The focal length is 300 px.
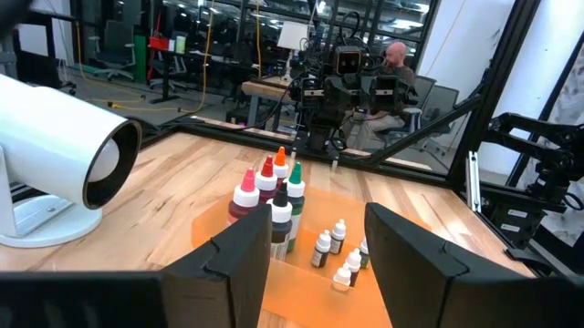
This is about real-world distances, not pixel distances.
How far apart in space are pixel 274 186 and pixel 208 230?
9.5 cm

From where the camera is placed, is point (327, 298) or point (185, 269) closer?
point (185, 269)

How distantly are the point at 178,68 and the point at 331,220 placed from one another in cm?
416.3

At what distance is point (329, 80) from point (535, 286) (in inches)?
22.48

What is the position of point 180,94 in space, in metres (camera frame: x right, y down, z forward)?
(-1.614, -1.028, 4.170)

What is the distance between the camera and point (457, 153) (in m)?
0.760

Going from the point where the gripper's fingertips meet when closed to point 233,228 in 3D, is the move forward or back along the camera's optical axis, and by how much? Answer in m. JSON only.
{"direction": "back", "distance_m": 0.026}

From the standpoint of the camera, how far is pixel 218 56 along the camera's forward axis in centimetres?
386.1

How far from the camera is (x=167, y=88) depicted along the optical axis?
407.0 centimetres

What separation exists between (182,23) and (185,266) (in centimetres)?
440.7

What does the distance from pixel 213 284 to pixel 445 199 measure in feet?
2.512

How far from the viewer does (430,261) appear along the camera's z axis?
0.207 feet

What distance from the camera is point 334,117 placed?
71.6 cm

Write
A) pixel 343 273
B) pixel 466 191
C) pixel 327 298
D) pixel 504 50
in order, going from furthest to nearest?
pixel 466 191 > pixel 504 50 > pixel 343 273 > pixel 327 298

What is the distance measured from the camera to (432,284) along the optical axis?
0.205 feet

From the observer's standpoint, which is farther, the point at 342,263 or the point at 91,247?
the point at 342,263

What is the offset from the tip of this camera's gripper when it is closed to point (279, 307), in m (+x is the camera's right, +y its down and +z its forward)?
(-0.025, 0.126, 0.194)

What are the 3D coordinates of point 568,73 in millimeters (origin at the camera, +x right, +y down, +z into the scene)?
(2250, -769, 2404)

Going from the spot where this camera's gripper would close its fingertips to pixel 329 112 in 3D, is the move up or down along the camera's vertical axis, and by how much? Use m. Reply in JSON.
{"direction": "up", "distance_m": 0.134}

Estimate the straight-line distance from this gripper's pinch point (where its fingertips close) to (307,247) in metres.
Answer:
0.335

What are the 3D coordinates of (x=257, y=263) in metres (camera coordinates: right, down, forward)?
(-0.010, 0.027, 0.082)

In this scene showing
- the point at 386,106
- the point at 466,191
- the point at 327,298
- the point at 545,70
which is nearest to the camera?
the point at 327,298

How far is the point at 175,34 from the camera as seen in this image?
3.835m

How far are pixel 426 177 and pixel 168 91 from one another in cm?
405.8

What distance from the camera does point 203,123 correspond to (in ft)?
2.884

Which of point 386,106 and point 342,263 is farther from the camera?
point 386,106

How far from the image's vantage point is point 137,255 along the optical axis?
347 mm
